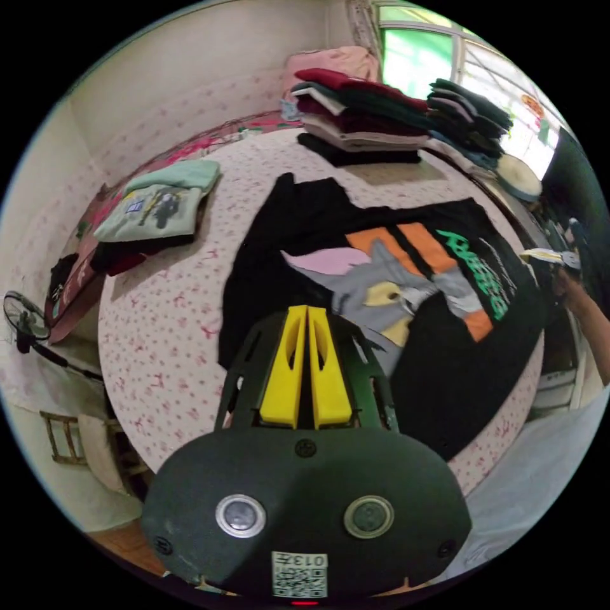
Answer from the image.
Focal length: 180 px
Is the camera more than 30 centimetres away from the spot at (215, 249)? Yes or no?
Yes.
Which of the two, the spot at (418, 173) or the spot at (161, 236), is further from the camera? Tell me briefly.
The spot at (418, 173) is the farther one.
depth from camera for the spot at (329, 203)
In cm, please. Tell me briefly.
It's about 41.2 centimetres away.
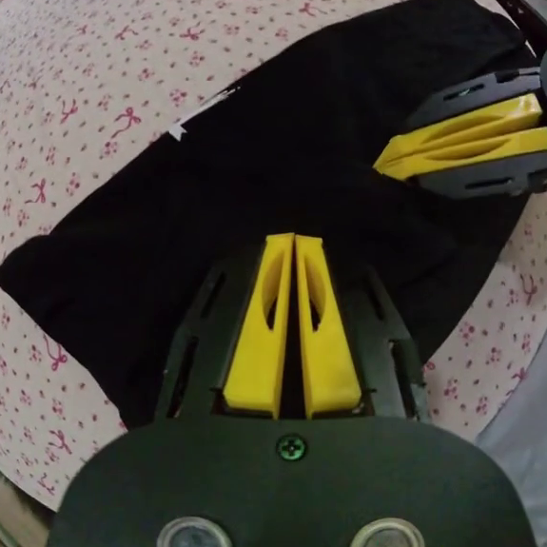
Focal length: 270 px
Is the camera more than 43 centimetres away from the spot at (126, 298)? Yes or no?
No.
Which of the two, the spot at (416, 209) or the spot at (276, 29), is further from the camera? Tell me briefly.
The spot at (276, 29) is the farther one.
depth from camera for the spot at (434, 270)
In cm, please. Tell me briefly.
It's about 21.9 centimetres away.
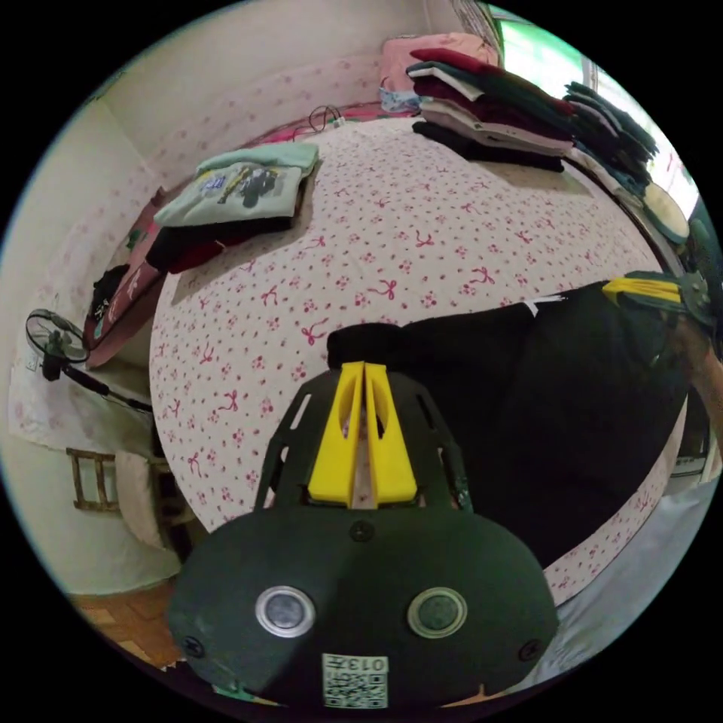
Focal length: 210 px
Is the camera more than 28 centimetres away from the spot at (404, 181)? Yes or no?
Yes.
Which of the two, the spot at (472, 395) or the spot at (196, 309), is further from the camera? Tell me briefly.
The spot at (196, 309) is the farther one.
depth from camera for the spot at (383, 216)
In cm, please. Tell me briefly.
It's about 33.2 centimetres away.
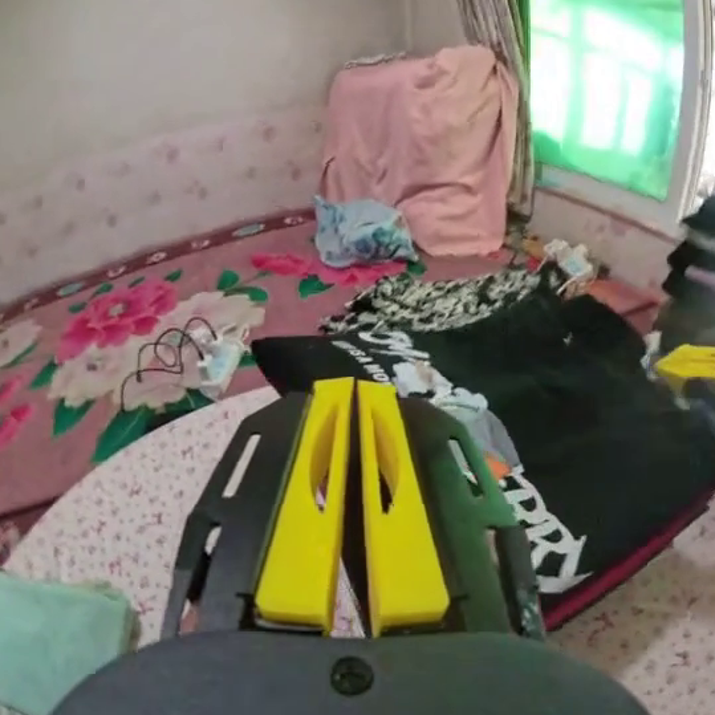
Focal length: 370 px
Is the camera more than 96 centimetres away from the spot at (53, 519)? Yes or no?
No.
Which of the two, the spot at (425, 146) or the spot at (346, 82), is further from the camera? Tell me briefly.
The spot at (346, 82) is the farther one.
depth from camera for the spot at (45, 563)
In cm, please. Tell me briefly.
It's about 37.4 centimetres away.
